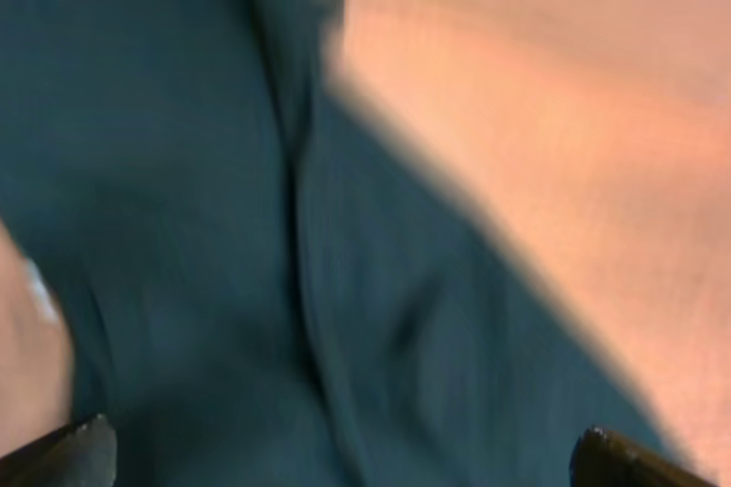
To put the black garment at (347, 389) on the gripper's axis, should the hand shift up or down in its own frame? You'd move down.
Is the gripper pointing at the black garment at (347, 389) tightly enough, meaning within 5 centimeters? no
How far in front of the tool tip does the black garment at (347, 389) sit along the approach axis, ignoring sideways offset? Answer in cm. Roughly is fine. Close to 17 centimeters.
